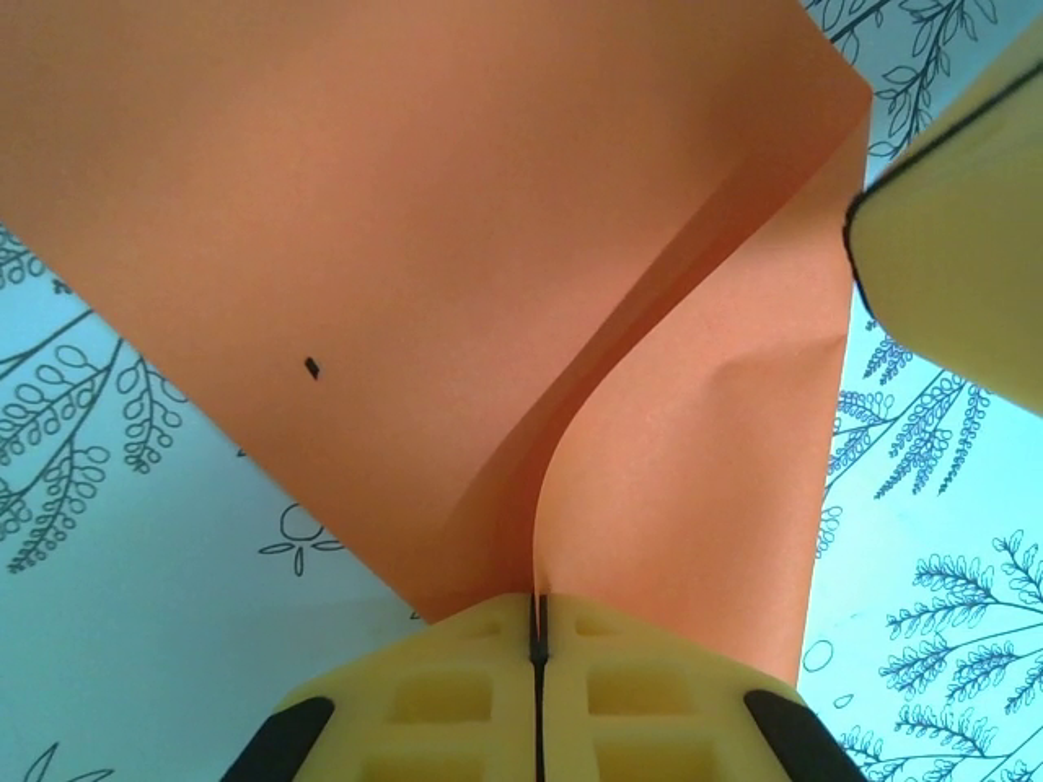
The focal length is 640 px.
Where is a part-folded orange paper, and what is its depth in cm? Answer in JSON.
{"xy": [538, 227], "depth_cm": 8.5}
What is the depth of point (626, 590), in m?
0.096
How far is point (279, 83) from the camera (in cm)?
7.4
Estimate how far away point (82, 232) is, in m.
0.071
